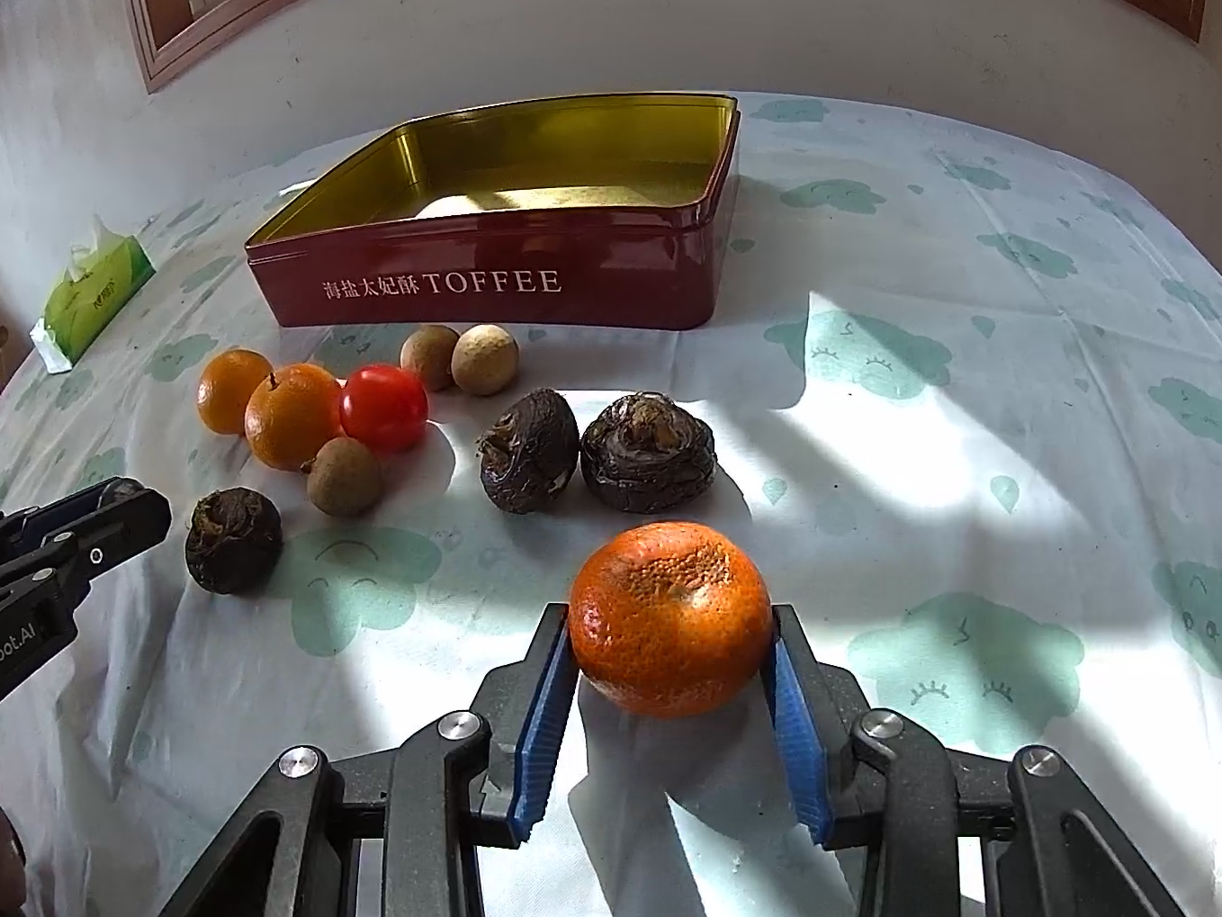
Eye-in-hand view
- measured distance the small dark round fruit near (233,543) to the tan round fruit near (483,360) (inches): 4
- closer to camera (the small dark round fruit near (233,543) vs the cloth): small dark round fruit
